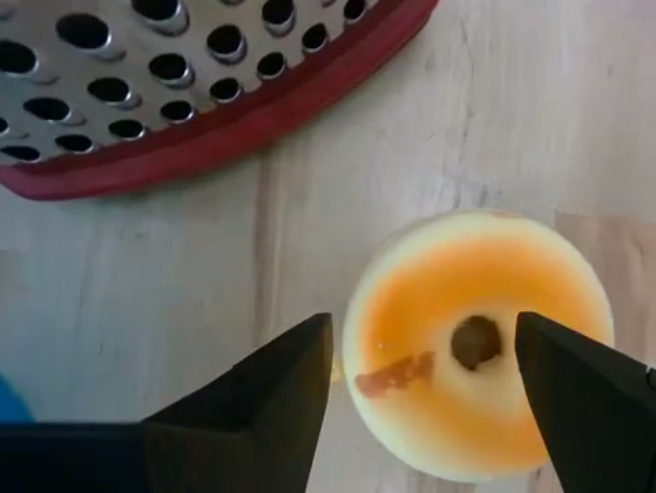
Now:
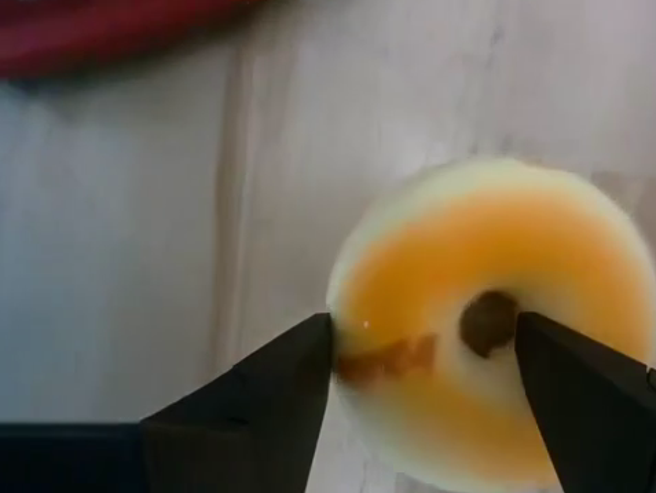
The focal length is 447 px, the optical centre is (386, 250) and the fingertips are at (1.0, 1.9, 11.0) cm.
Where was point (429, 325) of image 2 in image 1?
[427, 345]
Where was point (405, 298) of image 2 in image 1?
[407, 323]
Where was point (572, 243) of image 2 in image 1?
[533, 276]
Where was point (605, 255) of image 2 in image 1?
[561, 285]
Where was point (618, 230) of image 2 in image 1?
[571, 262]
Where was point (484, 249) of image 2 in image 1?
[463, 284]
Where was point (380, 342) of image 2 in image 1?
[391, 359]
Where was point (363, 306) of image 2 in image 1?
[375, 331]
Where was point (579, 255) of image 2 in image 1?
[540, 286]
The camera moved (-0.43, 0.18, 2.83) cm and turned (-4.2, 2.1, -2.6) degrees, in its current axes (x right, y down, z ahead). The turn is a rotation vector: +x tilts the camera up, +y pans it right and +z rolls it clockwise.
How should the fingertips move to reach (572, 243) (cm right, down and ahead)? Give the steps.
In image 1: (533, 276)
Lens distortion: small
With the camera's turn undone = (533, 276) rotated by (4.2, -2.1, 2.6) degrees = (514, 249)
Disparity in x = 514 - 572 = -58 px
Pixels from centre = 514 - 386 = 128 px
Depth = (focal length · move right - pixels from centre · move ahead) / disparity = (447 · (-0.43) - 128 · 2.83) / (-58) = (-192.21 - 362.24) / (-58) = -554.45 / (-58) = 9.6 cm
Right of the camera = (x - centre x) · depth / focal length = (572 - 386) · 9.6 / 447 = 4.0 cm
Down from the camera = (y - centre y) · depth / focal length = (243 - 250) · 9.6 / 447 = -0.2 cm
Offset = (right, down, depth) - fingertips = (4.0, -0.2, 9.6) - (1.0, 1.9, 11.0) = (3.0, -2.1, -1.4) cm
Would the fingertips close on that exact spot? no
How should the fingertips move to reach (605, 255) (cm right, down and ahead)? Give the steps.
In image 1: (561, 285)
Lens distortion: small
With the camera's turn undone = (561, 285) rotated by (4.2, -2.1, 2.6) degrees = (541, 259)
Disparity in x = 541 - 605 = -64 px
Pixels from centre = 541 - 386 = 155 px
Depth = (focal length · move right - pixels from centre · move ahead) / disparity = (447 · (-0.43) - 155 · 2.83) / (-64) = (-192.21 - 438.65) / (-64) = -630.86 / (-64) = 9.9 cm
Right of the camera = (x - centre x) · depth / focal length = (605 - 386) · 9.9 / 447 = 4.9 cm
Down from the camera = (y - centre y) · depth / focal length = (255 - 250) · 9.9 / 447 = 0.1 cm
Offset = (right, down, depth) - fingertips = (4.9, 0.1, 9.9) - (1.0, 1.9, 11.0) = (3.9, -1.8, -1.1) cm
Would the fingertips close on that exact spot? no
